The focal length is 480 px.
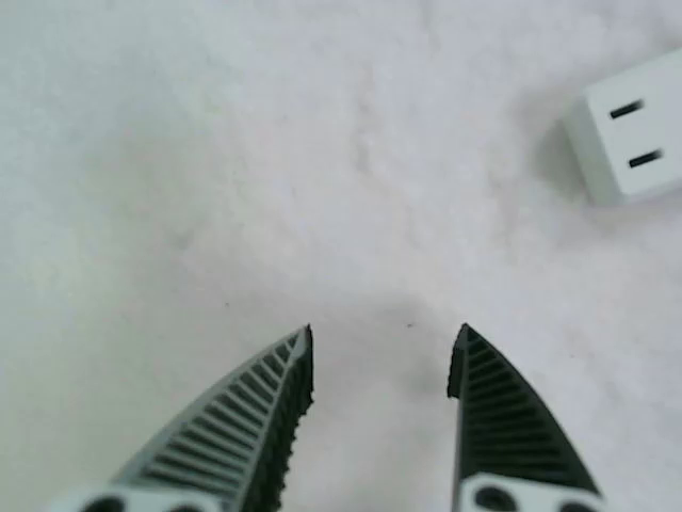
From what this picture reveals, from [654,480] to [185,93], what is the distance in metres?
0.180

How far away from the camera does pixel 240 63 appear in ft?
0.516

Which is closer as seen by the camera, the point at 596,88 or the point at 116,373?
the point at 596,88

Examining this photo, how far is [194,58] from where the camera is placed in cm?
16.2

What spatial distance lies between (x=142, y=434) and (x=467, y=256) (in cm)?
12.8

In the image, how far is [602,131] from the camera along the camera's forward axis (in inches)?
4.74

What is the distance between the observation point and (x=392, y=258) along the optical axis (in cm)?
14.5

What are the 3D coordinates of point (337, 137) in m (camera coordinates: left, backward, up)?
(0.001, -0.149, 0.037)

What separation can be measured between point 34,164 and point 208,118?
0.075 m

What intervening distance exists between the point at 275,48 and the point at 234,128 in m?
0.028

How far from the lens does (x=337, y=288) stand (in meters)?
0.150

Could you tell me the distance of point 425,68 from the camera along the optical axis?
0.141m

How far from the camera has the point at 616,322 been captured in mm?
128

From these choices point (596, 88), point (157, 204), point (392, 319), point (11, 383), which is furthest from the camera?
point (11, 383)

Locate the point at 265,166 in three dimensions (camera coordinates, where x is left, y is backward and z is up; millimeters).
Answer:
(24, -156, 29)

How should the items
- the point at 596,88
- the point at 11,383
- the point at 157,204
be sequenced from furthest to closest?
the point at 11,383 > the point at 157,204 > the point at 596,88

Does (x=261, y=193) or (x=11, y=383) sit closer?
(x=261, y=193)

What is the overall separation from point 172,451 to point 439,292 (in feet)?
0.277

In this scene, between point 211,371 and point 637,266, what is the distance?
0.433 ft

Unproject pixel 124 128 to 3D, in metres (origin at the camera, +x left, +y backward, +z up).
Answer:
(0.076, -0.170, 0.045)

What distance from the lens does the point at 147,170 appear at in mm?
168

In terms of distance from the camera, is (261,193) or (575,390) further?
(261,193)

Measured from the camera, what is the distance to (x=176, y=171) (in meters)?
0.165
